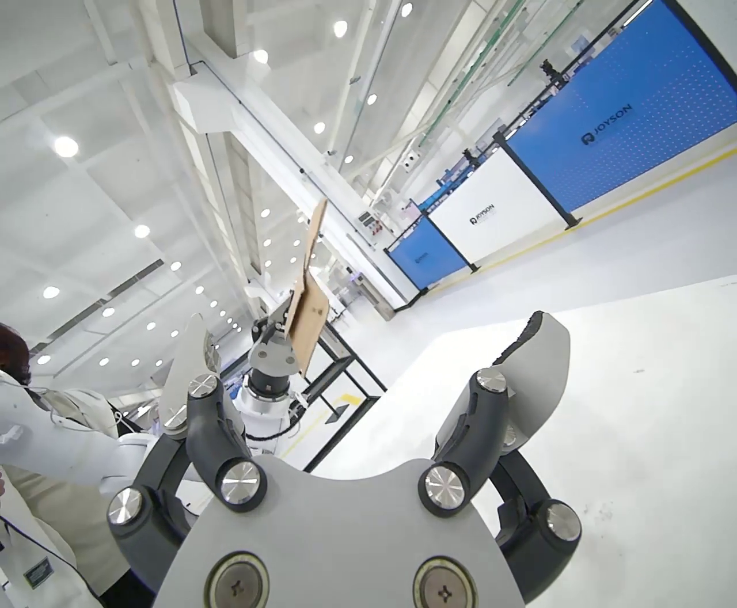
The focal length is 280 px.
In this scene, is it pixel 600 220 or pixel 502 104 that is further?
pixel 502 104

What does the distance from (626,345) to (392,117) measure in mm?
5384

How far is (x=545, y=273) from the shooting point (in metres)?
2.266

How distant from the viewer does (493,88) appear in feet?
12.481

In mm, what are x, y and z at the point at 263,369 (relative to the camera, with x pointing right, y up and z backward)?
(-118, -92, -357)

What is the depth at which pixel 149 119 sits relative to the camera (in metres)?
2.578

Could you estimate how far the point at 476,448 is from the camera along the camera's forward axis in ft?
0.215

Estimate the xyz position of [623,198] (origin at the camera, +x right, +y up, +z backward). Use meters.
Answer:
(2.319, 0.859, -2.217)

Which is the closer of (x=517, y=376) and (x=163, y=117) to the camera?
(x=517, y=376)

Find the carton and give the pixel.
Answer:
[307, 310]

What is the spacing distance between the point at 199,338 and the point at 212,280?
567.9 centimetres

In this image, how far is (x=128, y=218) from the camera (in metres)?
3.142

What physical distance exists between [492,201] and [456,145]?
199.9 cm

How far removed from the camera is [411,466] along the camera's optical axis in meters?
0.062

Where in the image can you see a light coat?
(73, 503)

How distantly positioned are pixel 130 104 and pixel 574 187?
4.069 m

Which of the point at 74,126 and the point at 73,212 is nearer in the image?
the point at 74,126

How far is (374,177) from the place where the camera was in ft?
17.576

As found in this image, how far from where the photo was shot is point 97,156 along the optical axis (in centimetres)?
245.2
